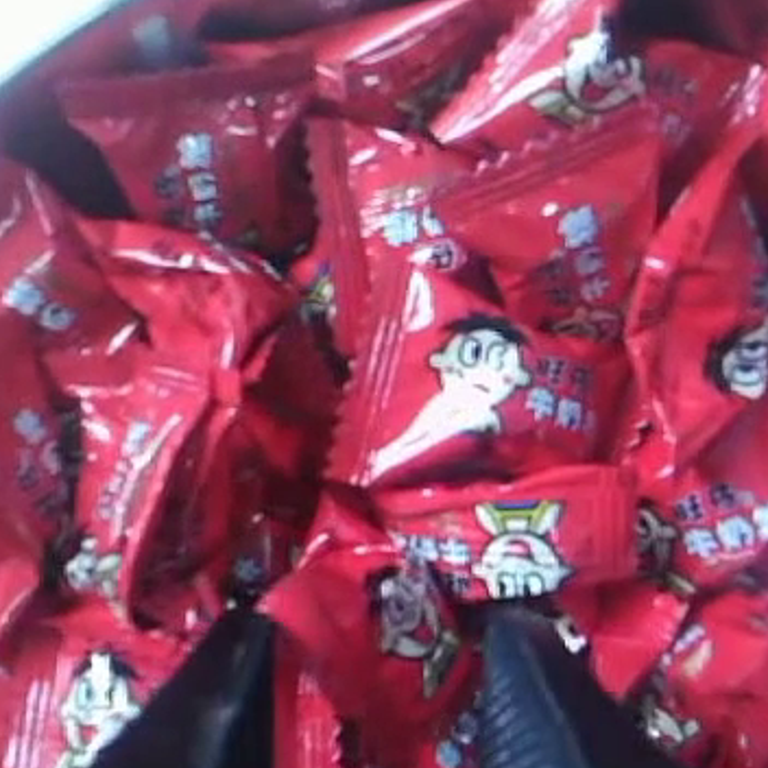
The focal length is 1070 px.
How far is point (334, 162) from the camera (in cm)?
14.2
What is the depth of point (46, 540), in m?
0.141
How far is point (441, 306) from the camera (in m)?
0.139
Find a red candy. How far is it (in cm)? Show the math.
Pixel: (197, 142)
Opposite edges: (184, 70), (203, 230)
Apparent size = √((203 − 184)² + (230 − 70)²) = 161 px
Real size ≈ 2.1 cm
Distance = focal length × real size / apparent size = 1070 × 2.1 / 161 = 14.0 cm
